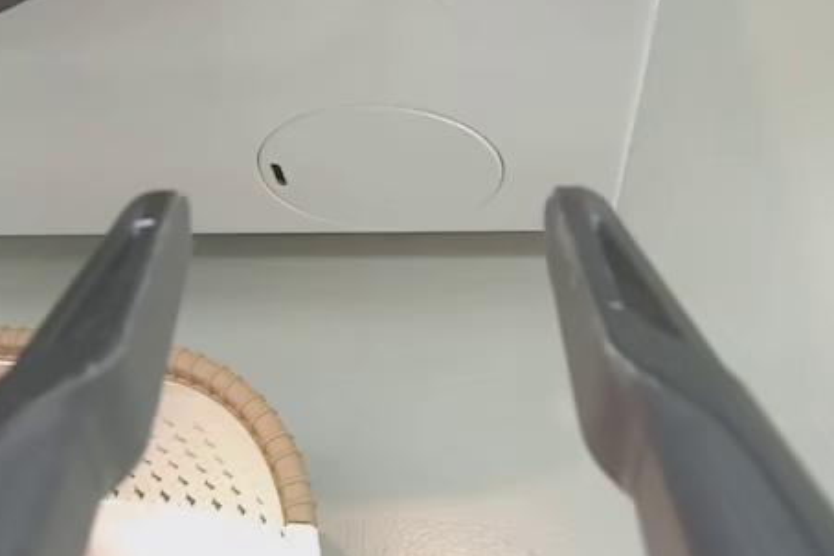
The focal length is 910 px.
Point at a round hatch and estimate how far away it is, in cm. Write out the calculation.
Position in the image: (379, 164)
Edge pixels: (258, 167), (504, 167)
Size in pixels = 504 − 258 = 246 px
Physical size ≈ 11.8 cm
Depth = focal length × physical size ÷ size in pixels = 910 × 11.8 ÷ 246 = 43.7 cm
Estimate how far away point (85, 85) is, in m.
0.393
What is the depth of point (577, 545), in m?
0.417
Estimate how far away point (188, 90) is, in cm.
39.3
